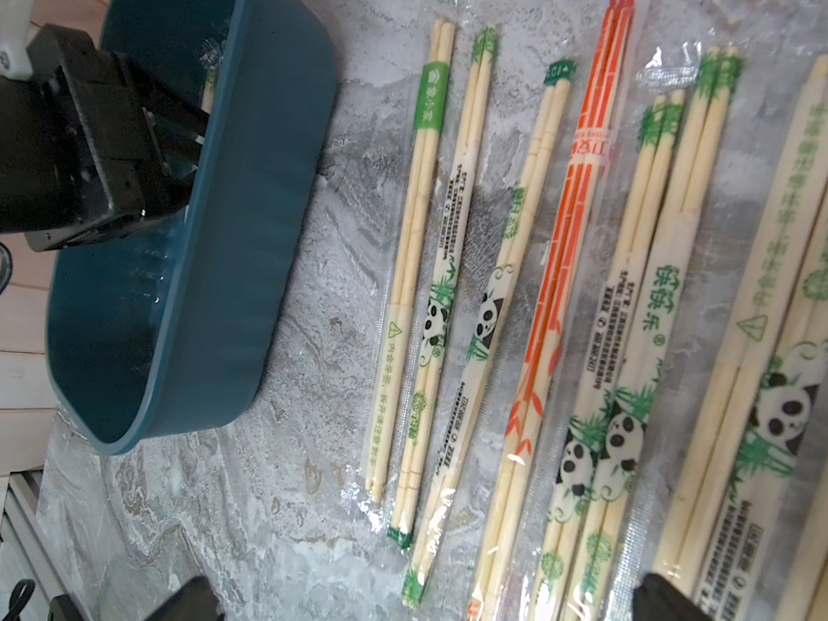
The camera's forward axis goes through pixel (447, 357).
Taking the point where the gripper's fingers meet when closed as the origin, give the x, y, z location of the panda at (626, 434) in cm along the camera axes, x right, y down, z forward. (6.0, -2.7, 4.3)
